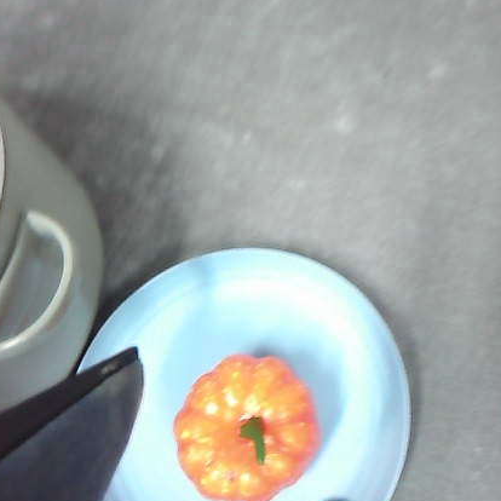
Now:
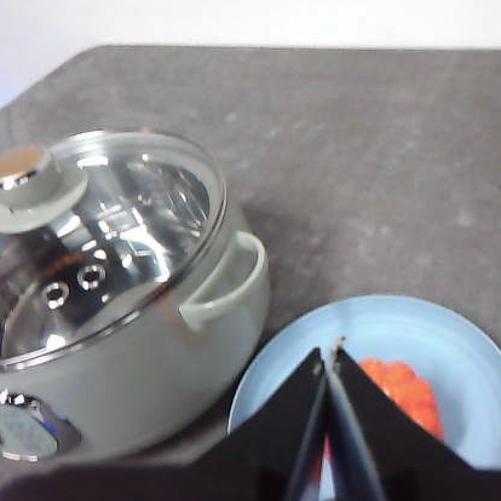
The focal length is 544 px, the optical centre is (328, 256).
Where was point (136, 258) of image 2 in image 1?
out of view
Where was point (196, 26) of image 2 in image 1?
out of view
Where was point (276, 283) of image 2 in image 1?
[111, 219]
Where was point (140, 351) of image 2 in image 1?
out of view
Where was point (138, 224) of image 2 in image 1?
out of view
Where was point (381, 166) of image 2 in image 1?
[238, 34]
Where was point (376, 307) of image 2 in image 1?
[240, 262]
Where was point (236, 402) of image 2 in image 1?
hidden
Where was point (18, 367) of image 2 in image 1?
out of view
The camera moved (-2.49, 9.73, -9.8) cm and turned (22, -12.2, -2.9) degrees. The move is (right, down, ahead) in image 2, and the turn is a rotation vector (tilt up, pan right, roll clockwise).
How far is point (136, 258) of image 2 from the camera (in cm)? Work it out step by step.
Match in image 1: out of view, so can't triangulate
Depth by eye: about 49.1 cm
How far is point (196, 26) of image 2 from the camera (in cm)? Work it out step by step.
Match in image 1: out of view, so can't triangulate
Depth by eye: about 89.5 cm
